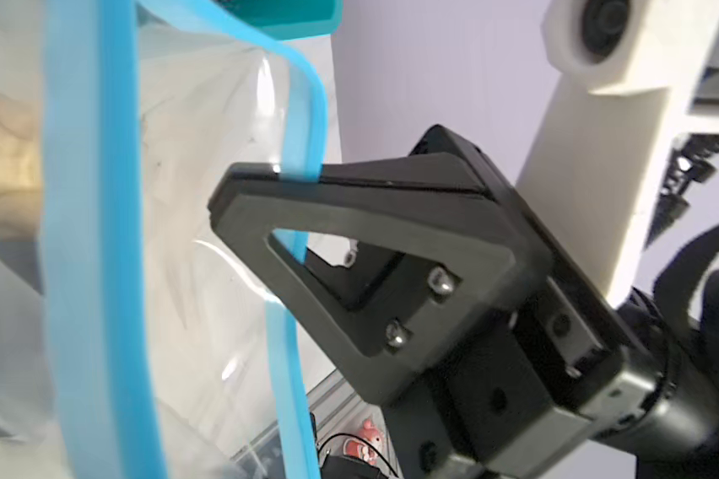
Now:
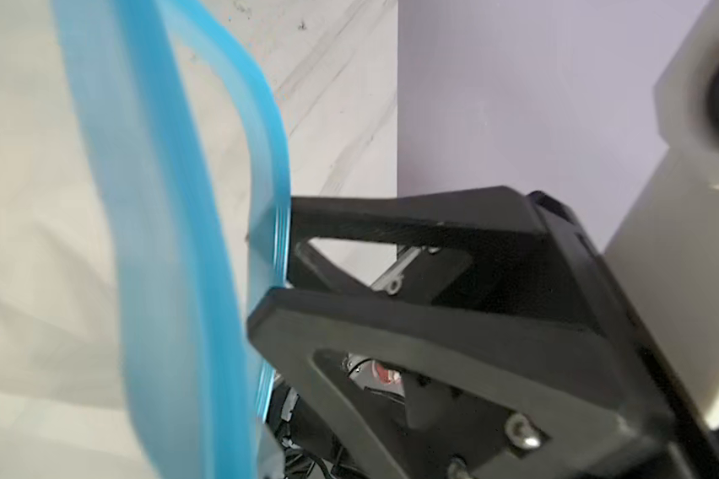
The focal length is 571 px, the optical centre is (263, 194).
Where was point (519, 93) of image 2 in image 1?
hidden
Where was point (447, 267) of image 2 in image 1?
moved
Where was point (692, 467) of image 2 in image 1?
moved
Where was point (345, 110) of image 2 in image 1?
hidden
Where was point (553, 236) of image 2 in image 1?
moved
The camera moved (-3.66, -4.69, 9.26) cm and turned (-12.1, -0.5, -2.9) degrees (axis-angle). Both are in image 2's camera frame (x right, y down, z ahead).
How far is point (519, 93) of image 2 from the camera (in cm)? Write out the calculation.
In image 1: hidden, so can't triangulate
Estimated depth ~ 67.2 cm
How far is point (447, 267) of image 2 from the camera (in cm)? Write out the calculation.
In image 1: it moved, so can't triangulate
Estimated depth ~ 17.2 cm
